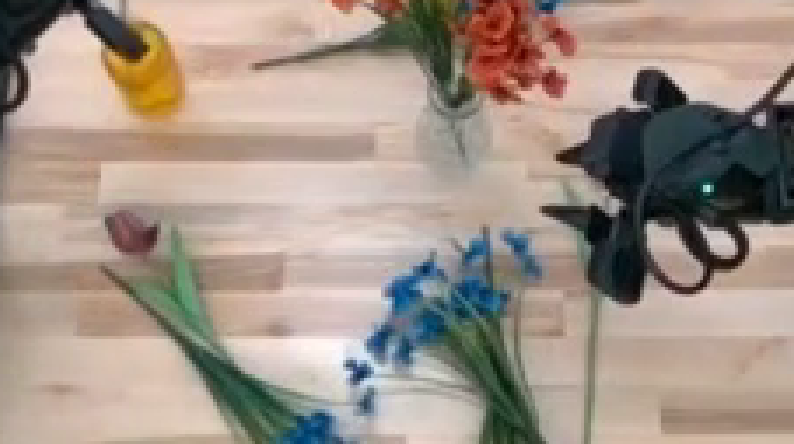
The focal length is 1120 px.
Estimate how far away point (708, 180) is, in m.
0.724
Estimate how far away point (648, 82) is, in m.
0.875
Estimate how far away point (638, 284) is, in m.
0.838
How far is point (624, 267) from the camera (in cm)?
82.6
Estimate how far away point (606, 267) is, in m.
0.820
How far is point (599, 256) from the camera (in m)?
0.825
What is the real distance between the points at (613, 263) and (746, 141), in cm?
15.7
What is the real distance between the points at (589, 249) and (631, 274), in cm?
3.6
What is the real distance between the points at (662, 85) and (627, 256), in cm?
14.1
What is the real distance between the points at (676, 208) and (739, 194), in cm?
8.1
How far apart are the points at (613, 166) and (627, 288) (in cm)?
9.9
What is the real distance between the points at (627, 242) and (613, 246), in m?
0.012
